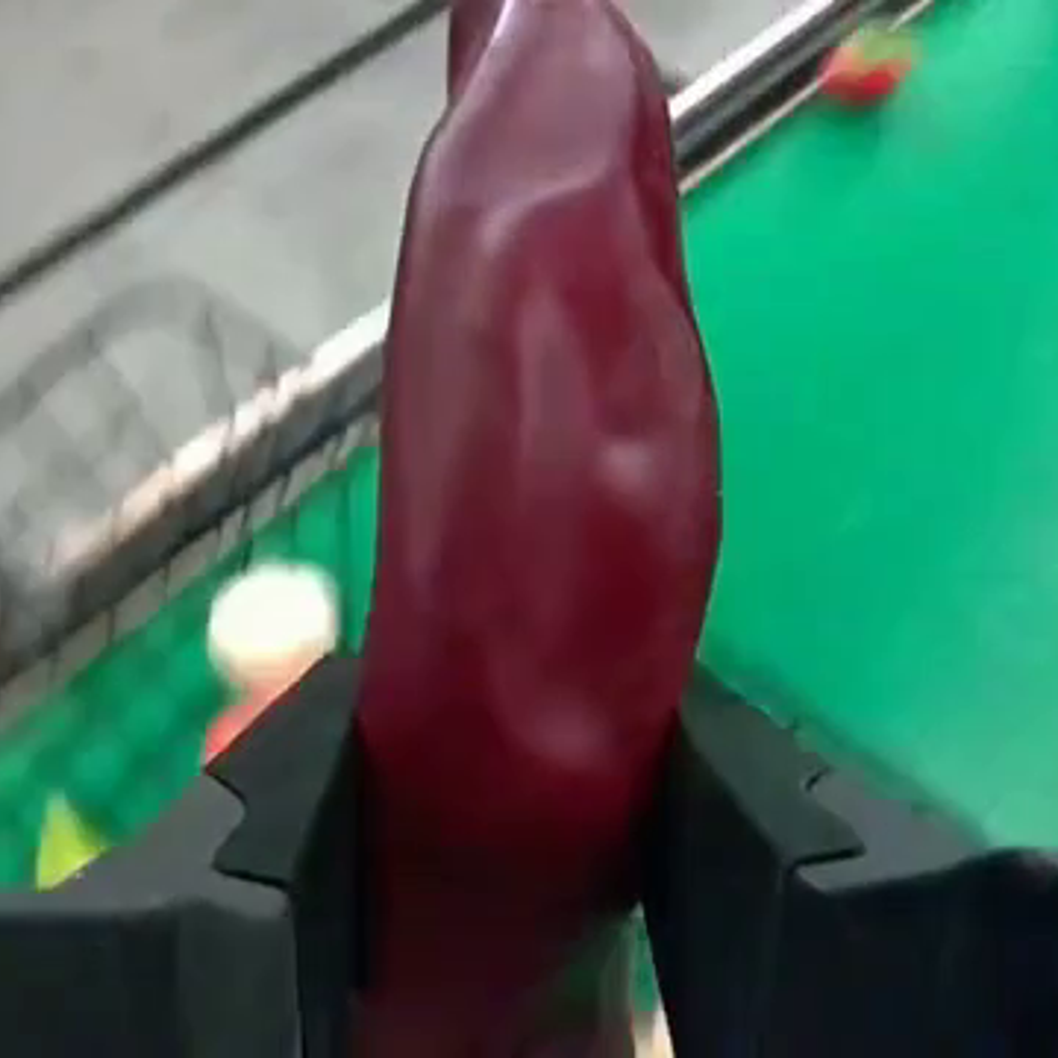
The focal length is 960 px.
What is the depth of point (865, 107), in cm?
46.6
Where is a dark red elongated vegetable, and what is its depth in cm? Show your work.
Position in the image: (536, 501)
Edges: (380, 520), (714, 548)
Apparent span = √((714 - 380)² + (548 - 520)²) = 335 px
Actual span ≈ 3.0 cm
Distance from the camera = focal length · actual span / apparent span = 960 · 3.0 / 335 = 8.6 cm
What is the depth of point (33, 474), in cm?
156.1
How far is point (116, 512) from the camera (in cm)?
40.1
